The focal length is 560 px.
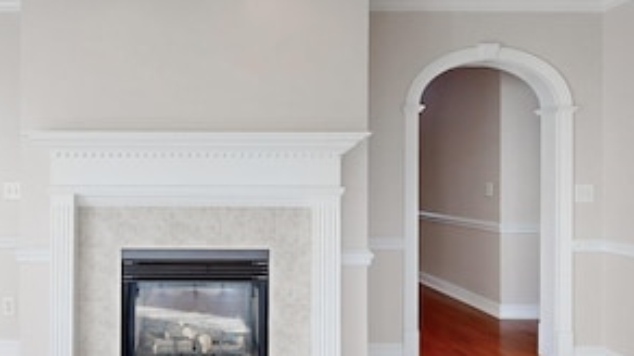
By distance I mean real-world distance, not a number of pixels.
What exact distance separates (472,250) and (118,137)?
13.7 ft

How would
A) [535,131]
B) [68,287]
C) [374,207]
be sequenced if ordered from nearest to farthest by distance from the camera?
[68,287]
[374,207]
[535,131]

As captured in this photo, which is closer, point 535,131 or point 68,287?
point 68,287

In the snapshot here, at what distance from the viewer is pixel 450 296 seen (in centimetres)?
638

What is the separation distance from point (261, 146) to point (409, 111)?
1.45m

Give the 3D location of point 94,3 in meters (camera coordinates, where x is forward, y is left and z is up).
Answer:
(3.06, 1.31, 1.03)

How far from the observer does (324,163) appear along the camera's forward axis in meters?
3.25

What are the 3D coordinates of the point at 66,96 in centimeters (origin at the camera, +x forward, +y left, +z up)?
(302, 147, 48)

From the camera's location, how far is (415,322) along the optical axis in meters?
4.21

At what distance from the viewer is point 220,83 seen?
3222mm

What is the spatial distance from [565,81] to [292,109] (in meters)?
2.18

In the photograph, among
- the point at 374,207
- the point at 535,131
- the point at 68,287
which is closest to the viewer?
the point at 68,287

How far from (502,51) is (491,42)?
0.10m

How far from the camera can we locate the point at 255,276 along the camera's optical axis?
3.27m

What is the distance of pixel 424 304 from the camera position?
236 inches

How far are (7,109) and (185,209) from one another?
164 cm

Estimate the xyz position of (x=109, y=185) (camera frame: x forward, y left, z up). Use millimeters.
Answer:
(2997, 1189, -45)

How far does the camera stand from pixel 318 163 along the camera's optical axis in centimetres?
325

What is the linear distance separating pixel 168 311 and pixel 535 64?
3.09m

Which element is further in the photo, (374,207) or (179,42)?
(374,207)

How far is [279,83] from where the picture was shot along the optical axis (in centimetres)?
330

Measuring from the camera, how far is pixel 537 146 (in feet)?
18.8
